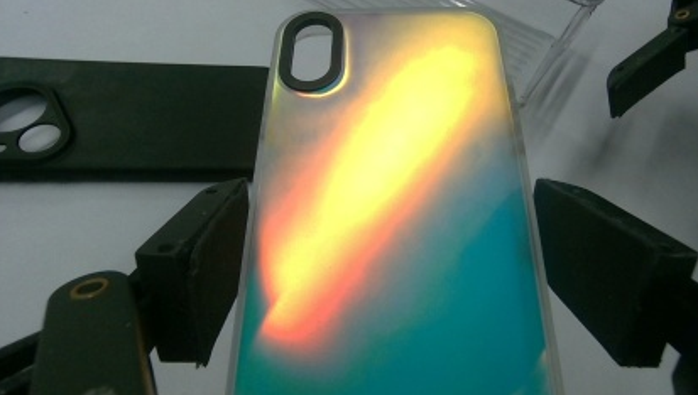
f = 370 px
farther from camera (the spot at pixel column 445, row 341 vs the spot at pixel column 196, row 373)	spot at pixel column 196, row 373
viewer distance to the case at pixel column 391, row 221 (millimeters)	79
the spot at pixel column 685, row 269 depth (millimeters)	64
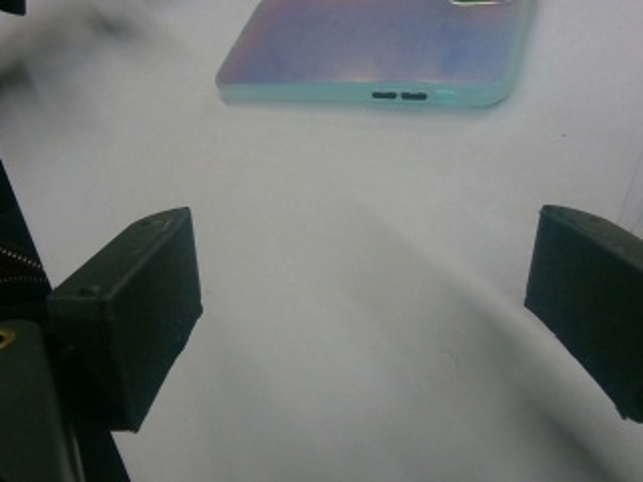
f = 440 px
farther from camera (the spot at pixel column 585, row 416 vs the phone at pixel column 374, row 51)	phone at pixel column 374, row 51
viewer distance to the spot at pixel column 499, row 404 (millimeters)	117
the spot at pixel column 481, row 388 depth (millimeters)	120
